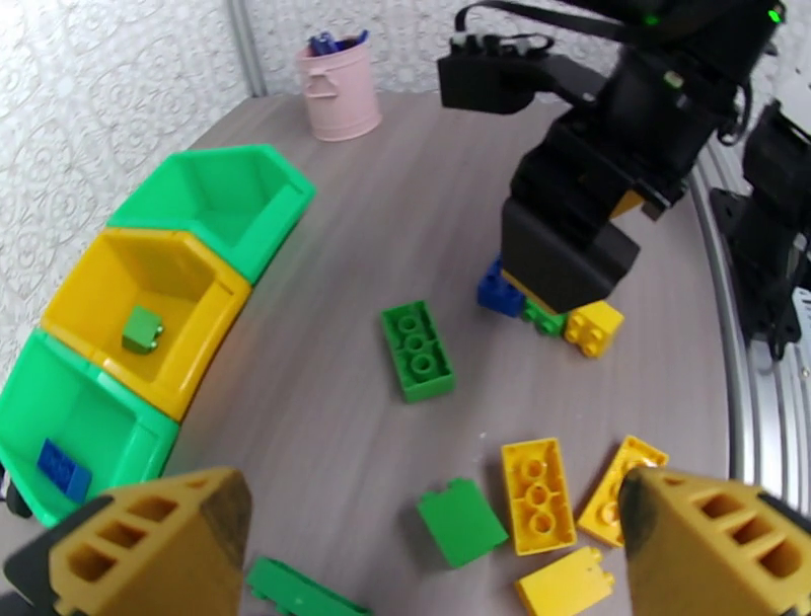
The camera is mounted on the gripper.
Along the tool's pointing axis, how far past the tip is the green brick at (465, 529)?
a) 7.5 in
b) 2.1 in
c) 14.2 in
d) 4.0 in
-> b)
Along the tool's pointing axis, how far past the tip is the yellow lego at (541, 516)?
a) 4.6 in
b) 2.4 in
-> b)
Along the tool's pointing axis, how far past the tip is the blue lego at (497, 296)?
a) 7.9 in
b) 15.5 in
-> a)
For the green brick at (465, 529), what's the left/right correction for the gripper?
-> right: 0.7 in
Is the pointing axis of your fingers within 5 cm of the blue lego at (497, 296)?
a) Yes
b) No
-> b)
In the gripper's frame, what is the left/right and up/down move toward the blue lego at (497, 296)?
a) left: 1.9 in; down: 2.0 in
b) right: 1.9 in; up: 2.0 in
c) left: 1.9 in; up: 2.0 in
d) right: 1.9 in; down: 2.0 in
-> d)
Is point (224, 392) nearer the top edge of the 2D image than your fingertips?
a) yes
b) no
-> a)
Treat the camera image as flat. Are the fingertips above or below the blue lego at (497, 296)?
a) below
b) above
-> a)
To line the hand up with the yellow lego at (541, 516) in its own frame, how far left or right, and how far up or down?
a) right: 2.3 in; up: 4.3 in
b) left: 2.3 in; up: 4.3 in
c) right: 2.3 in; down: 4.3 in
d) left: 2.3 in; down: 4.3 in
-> c)
